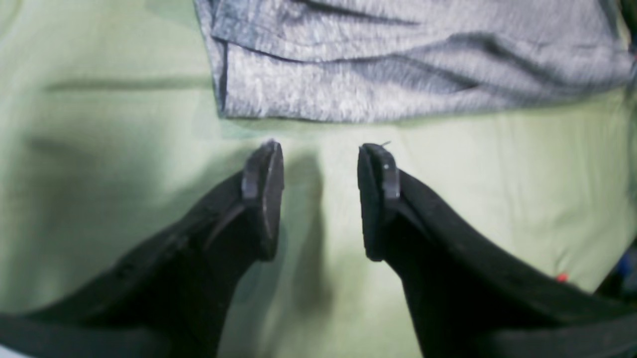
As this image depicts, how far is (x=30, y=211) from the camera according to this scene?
10.1 centimetres

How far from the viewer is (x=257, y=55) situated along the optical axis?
136 millimetres

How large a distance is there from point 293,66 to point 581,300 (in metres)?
0.141

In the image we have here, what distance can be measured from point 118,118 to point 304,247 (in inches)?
4.04

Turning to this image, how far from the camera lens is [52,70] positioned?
107 mm

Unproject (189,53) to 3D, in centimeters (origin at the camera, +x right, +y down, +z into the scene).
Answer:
(-6.4, -6.1, 12.7)

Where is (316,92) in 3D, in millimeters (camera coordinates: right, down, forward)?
(-4, -48, 146)

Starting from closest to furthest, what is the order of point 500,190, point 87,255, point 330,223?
point 87,255 < point 330,223 < point 500,190

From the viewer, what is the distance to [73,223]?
0.348 feet

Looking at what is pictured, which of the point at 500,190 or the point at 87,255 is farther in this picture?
the point at 500,190

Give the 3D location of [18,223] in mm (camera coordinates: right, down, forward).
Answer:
(-116, 16, 100)

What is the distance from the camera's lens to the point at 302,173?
0.472ft

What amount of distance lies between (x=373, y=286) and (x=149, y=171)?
0.128m

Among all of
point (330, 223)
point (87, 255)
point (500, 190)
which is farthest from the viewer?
point (500, 190)

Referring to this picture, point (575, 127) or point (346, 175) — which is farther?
point (575, 127)

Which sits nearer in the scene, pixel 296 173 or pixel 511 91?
pixel 296 173

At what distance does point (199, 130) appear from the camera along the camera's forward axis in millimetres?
127

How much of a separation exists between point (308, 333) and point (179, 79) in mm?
138

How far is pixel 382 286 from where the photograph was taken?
0.156m

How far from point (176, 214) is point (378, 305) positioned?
0.117 metres

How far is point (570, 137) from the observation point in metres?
0.248

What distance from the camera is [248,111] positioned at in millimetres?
131

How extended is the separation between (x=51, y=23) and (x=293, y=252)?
143 millimetres
